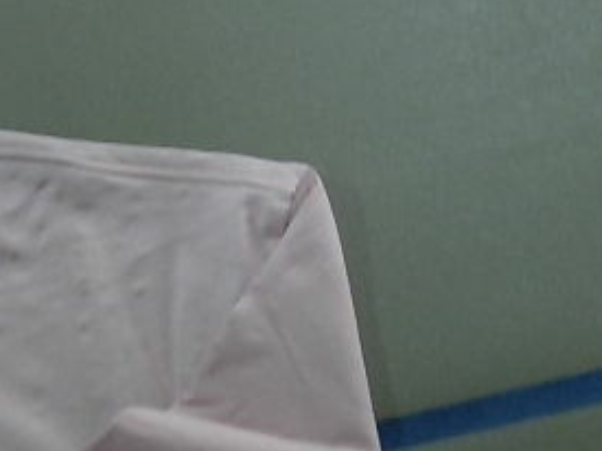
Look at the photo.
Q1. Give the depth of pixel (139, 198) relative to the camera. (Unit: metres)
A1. 0.35

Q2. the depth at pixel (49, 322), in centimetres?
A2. 34

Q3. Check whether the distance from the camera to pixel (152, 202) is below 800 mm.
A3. Yes.

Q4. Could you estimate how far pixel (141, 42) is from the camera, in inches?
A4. 15

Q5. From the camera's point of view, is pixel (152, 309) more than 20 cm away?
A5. Yes.

